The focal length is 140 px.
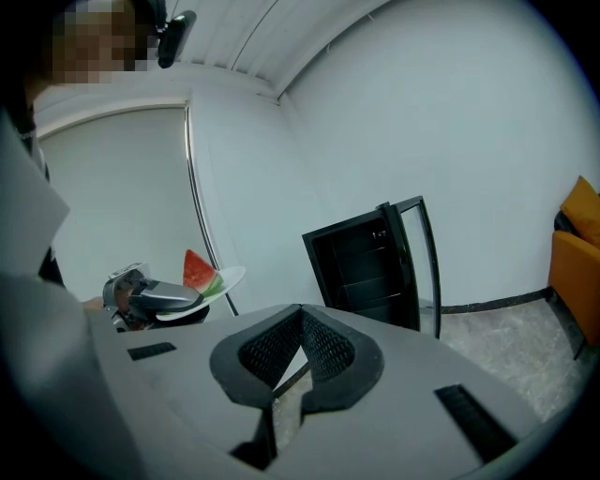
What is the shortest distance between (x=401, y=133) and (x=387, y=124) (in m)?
0.128

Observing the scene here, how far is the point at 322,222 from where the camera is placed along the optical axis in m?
1.332

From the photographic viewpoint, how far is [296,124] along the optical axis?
1.305 meters

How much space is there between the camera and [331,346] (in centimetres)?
6.9

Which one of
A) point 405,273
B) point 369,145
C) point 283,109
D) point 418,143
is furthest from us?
point 283,109

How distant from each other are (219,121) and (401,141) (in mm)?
1391

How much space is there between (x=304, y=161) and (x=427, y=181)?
110.8 cm

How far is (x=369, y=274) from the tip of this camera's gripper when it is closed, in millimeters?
786

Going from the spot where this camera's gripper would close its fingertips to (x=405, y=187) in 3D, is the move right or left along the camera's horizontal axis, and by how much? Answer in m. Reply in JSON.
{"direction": "right", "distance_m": 0.754}

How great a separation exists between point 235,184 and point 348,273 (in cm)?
92.2

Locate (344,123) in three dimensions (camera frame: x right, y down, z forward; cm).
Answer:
(37.3, -97.4, 99.2)

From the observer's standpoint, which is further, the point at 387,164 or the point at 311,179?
the point at 311,179

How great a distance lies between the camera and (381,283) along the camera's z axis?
0.736 meters

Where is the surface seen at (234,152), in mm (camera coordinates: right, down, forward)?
(-487, -625, 899)

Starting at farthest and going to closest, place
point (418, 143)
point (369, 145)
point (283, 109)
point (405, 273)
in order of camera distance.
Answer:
point (283, 109) → point (369, 145) → point (418, 143) → point (405, 273)

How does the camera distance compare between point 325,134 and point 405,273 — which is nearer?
point 405,273

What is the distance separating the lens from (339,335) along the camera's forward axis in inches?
2.56

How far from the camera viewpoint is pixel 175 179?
29.34 inches

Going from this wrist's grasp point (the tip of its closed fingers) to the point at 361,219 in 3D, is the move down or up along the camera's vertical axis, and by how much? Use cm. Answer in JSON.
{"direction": "up", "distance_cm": 12.2}

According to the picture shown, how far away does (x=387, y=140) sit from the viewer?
825mm

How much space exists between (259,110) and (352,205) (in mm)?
1361

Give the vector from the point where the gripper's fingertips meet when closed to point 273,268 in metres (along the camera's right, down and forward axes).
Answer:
(-0.176, 0.156, 0.808)

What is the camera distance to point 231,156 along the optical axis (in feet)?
2.870

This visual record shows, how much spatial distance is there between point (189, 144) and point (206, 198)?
499 mm

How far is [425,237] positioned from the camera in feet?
2.096

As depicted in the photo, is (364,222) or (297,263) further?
(297,263)

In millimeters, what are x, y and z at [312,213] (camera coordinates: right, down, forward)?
(106, -215, 1265)
